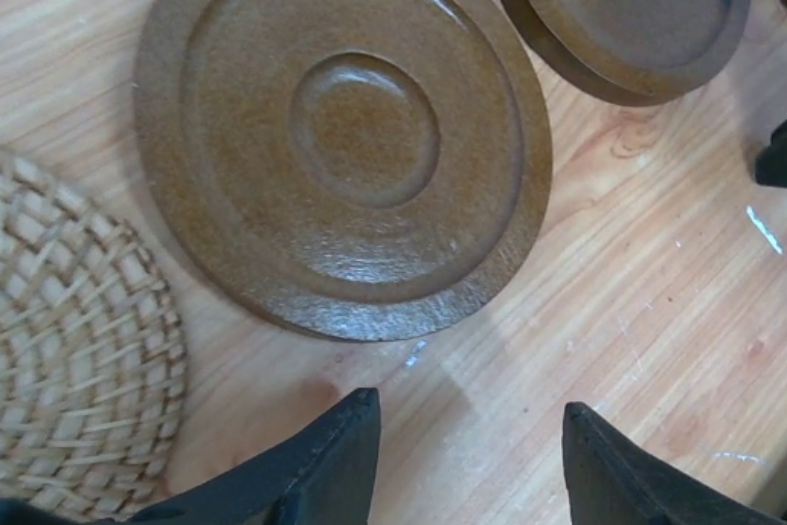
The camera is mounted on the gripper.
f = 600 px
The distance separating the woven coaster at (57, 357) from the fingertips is 3.6 inches.
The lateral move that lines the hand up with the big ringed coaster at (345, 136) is 1.3 inches to the left.
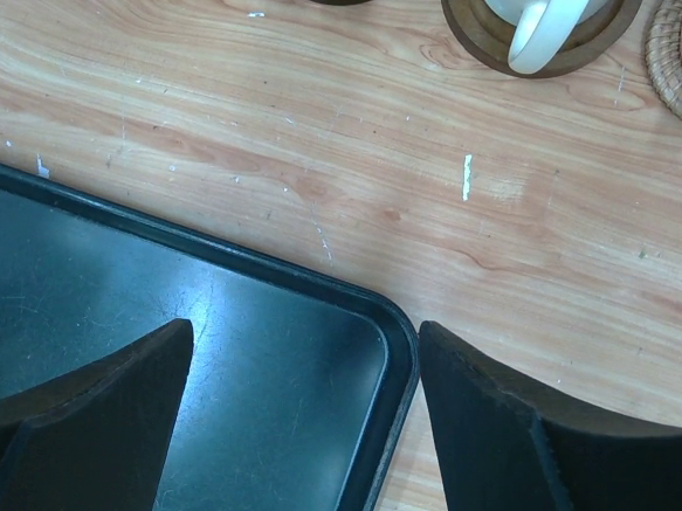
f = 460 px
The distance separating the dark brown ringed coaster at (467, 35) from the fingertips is 7.9 inches.
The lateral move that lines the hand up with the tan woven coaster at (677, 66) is 7.9 inches to the right.
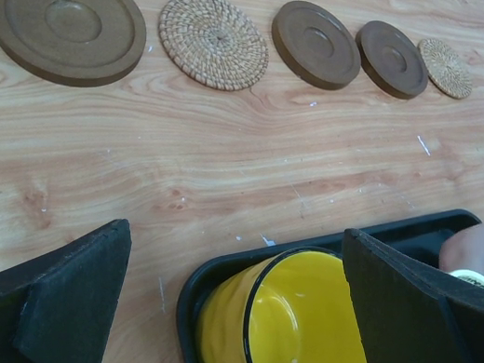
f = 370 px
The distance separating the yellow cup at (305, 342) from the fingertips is 5.5 inches.
